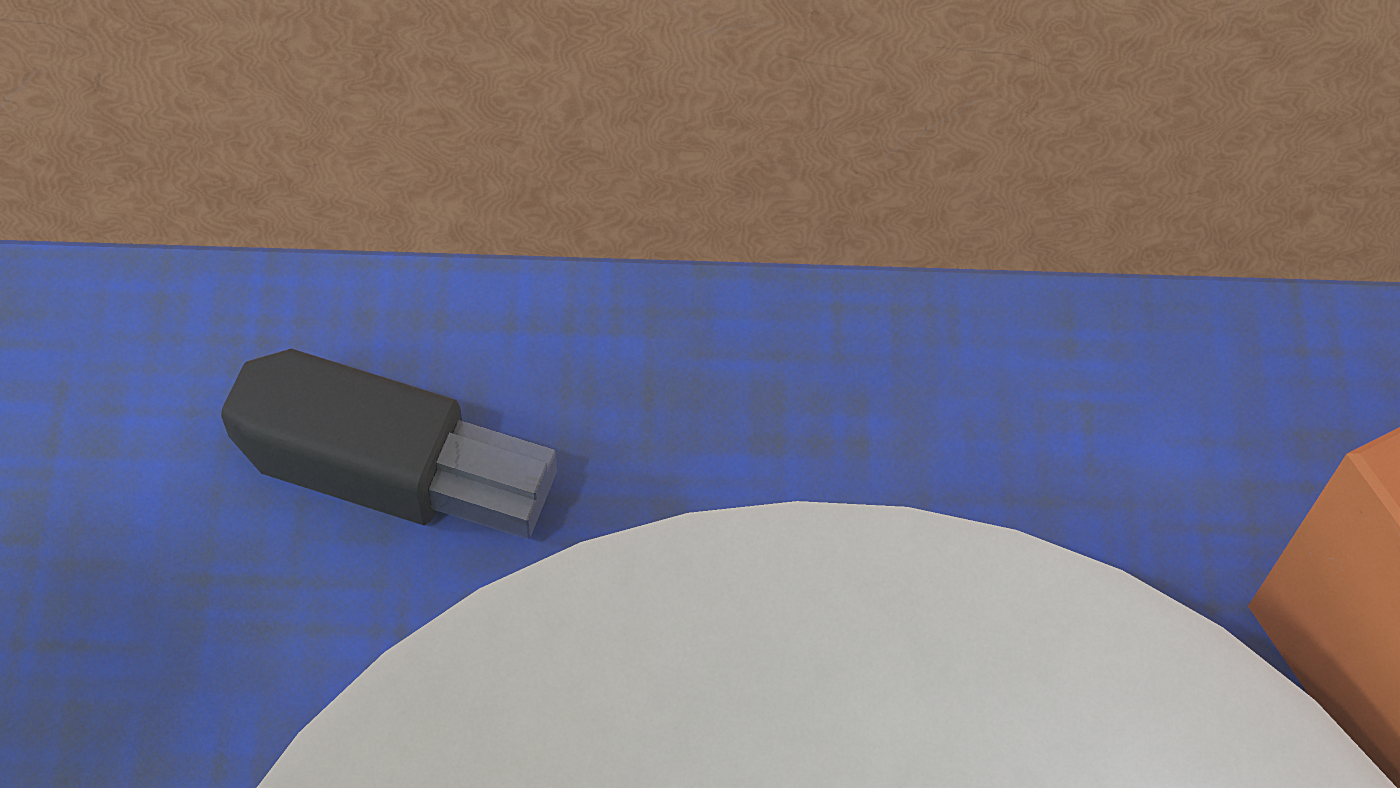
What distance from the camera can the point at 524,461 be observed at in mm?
307

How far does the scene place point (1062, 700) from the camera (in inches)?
11.45

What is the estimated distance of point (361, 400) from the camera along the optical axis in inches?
12.14

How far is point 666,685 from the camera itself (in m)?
0.292

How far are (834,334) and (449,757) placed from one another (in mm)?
92

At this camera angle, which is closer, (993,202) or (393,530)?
(393,530)

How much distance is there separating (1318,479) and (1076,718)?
61 mm

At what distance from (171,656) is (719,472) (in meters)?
0.082

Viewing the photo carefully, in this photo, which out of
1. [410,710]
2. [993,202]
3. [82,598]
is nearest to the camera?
[410,710]

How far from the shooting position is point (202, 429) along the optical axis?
32.2cm

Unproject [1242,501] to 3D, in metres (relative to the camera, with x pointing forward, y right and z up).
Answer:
(0.321, 0.080, -0.016)

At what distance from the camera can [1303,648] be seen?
0.302m

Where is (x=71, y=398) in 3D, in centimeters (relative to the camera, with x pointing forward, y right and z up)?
(32.4, -9.3, -0.1)

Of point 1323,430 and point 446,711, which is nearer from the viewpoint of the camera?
point 446,711

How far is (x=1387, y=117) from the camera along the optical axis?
2.784 feet

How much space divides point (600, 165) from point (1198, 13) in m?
0.244

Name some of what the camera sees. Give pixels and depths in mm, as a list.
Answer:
- plug (383,444): 305 mm

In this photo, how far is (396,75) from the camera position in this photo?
83.6 cm
